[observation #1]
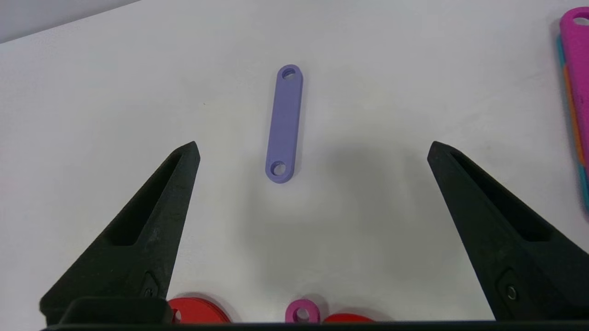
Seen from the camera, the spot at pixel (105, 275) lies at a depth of 6.7 centimetres.
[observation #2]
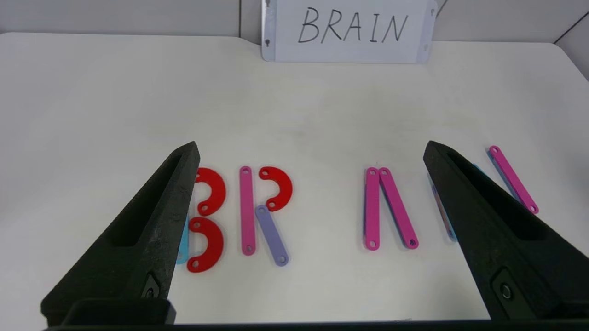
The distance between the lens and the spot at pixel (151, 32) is 53.7 centimetres.
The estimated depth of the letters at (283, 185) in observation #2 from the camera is 43.4 centimetres.
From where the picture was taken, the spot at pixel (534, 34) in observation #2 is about 72.1 centimetres away.
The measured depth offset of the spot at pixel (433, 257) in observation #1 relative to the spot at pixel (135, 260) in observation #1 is 8.5 centimetres.
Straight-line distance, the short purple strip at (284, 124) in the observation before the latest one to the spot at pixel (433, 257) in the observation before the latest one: 11.9 centimetres.
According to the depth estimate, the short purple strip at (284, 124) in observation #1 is 20.0 centimetres from the camera.
